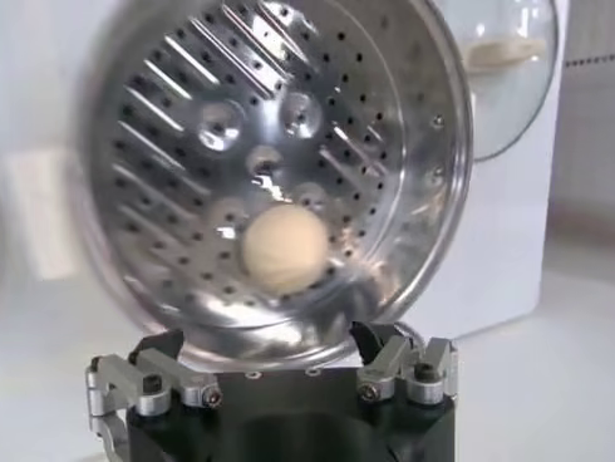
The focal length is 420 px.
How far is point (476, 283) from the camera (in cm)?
67.9
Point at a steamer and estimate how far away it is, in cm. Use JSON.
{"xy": [269, 163], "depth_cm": 34.6}
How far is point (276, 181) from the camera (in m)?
0.351
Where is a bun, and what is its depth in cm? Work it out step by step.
Pixel: (281, 246)
Edge pixels: (285, 205), (285, 294)
Apparent span = 294 - 205 = 89 px
True span ≈ 7.2 cm
Depth = focal length * true span / apparent span = 420 * 7.2 / 89 = 34.0 cm
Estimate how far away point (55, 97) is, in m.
0.416
